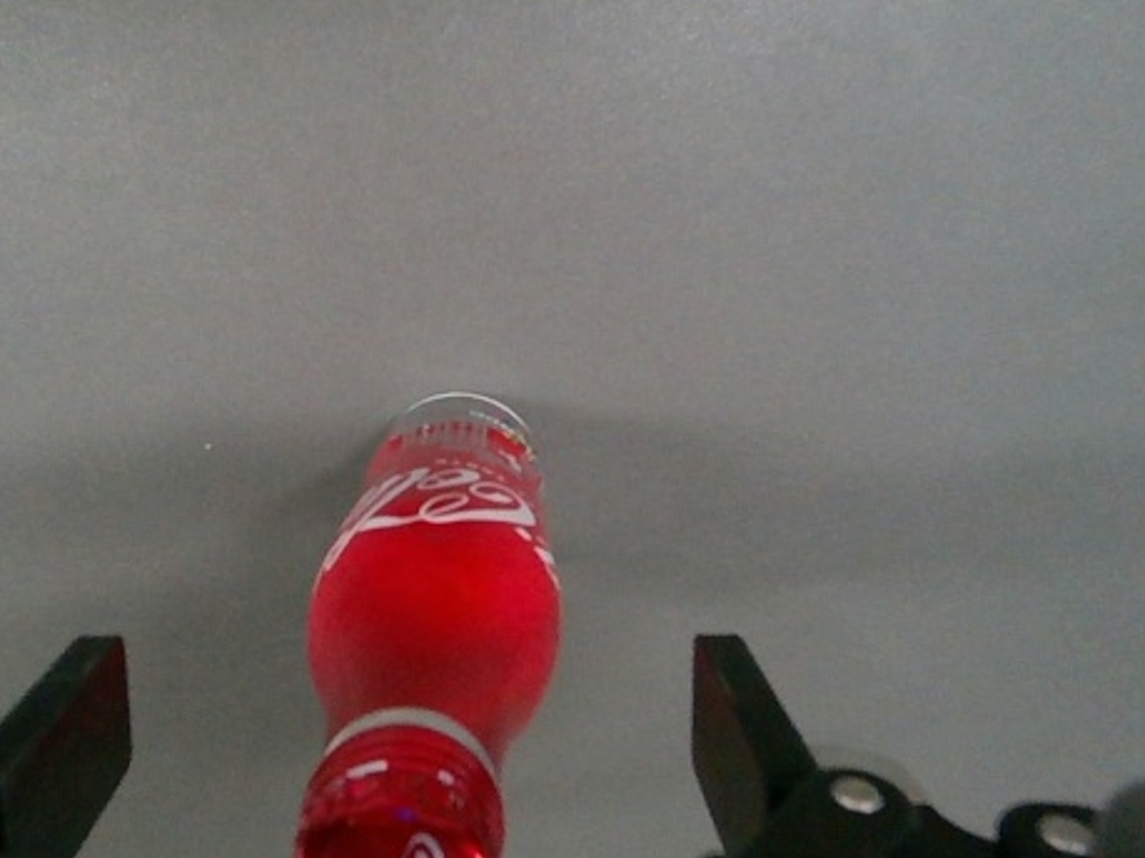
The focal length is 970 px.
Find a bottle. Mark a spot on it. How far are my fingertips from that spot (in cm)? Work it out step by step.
Where the fingertips would meet: at (399, 653), depth ≈ 15.5 cm
Bottle: at (427, 607), depth ≈ 16.9 cm
Forward = object depth − fingertip depth = 16.9 − 15.5 = 1.4 cm
Right of the fingertips ≈ 0.4 cm
Down from the fingertips ≈ -0.3 cm
Straight-line distance = √(forward² + right² + down²) = √(1.4² + 0.4² + (-0.3)²) = 1.5 cm
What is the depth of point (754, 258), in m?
0.29
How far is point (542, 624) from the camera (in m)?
0.18
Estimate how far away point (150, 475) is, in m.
0.30
